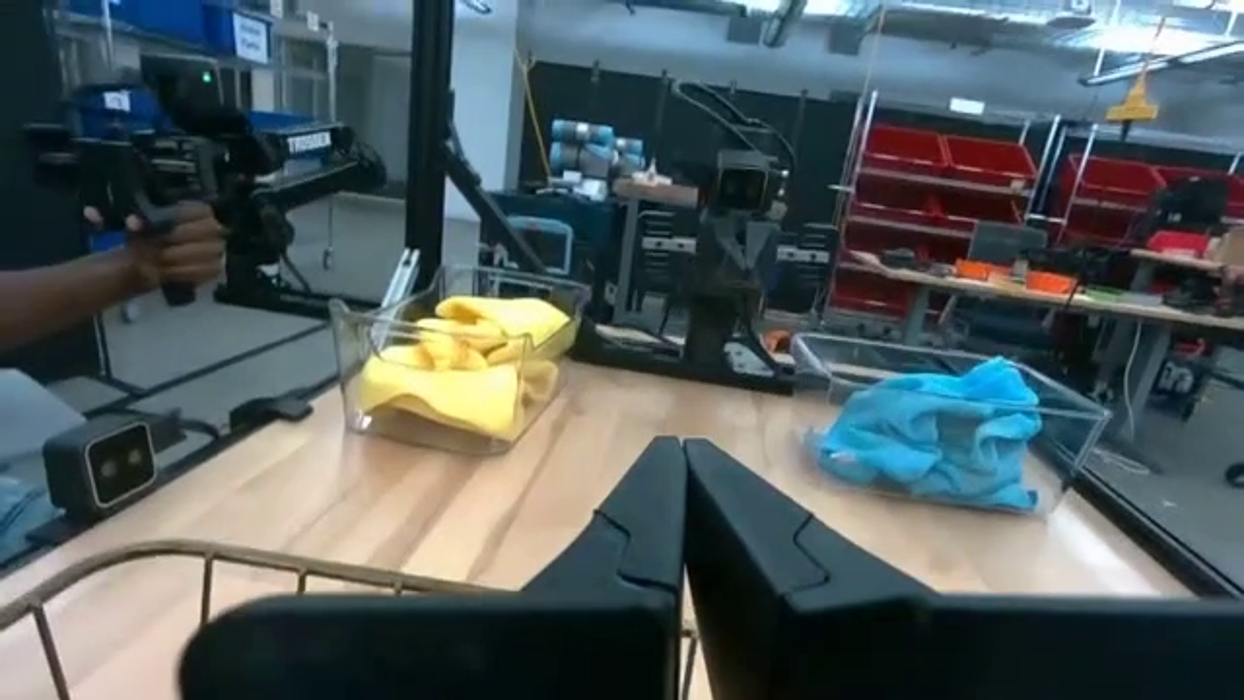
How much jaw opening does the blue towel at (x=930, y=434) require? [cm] approx. 10.9 cm
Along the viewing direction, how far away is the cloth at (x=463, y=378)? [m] approx. 0.520 m
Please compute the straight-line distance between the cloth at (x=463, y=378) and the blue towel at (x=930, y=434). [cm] approx. 39.3 cm
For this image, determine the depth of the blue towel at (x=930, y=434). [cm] approx. 53.0 cm
